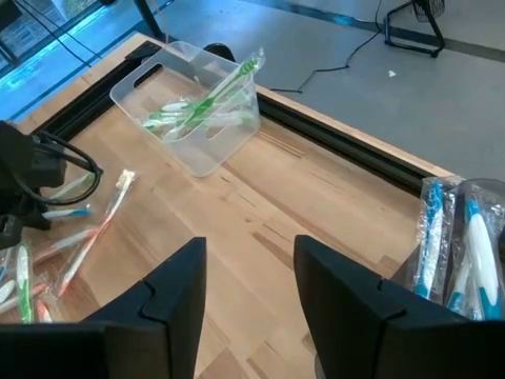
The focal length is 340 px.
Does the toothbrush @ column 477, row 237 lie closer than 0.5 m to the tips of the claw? Yes
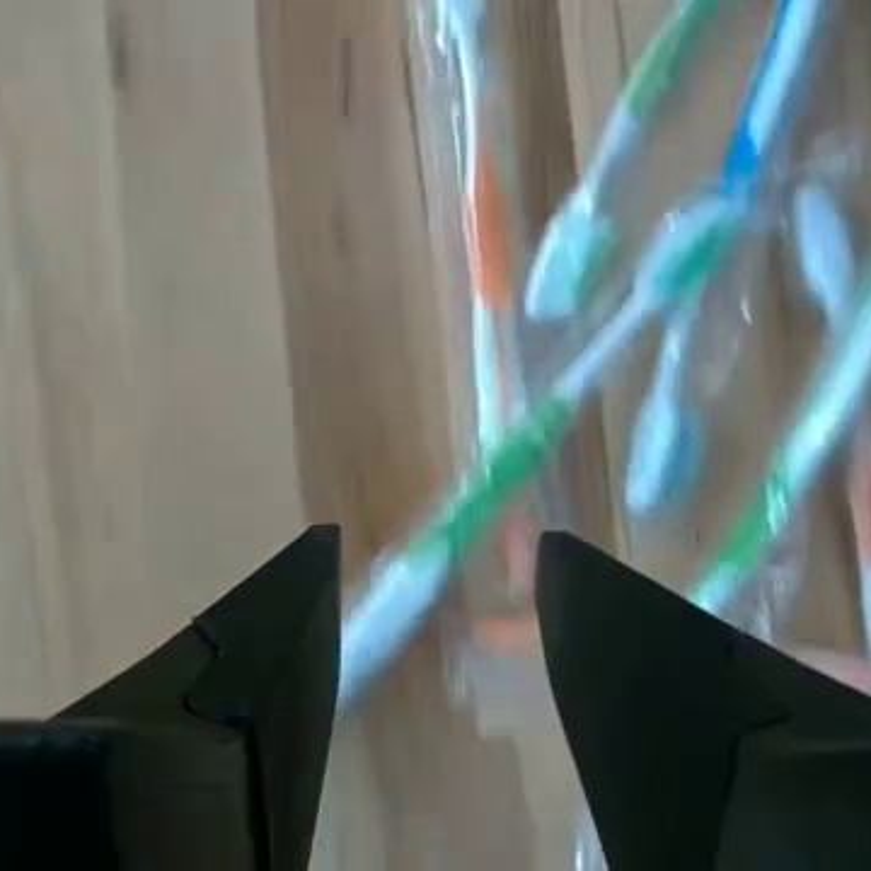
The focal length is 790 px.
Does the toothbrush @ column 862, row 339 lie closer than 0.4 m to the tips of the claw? Yes
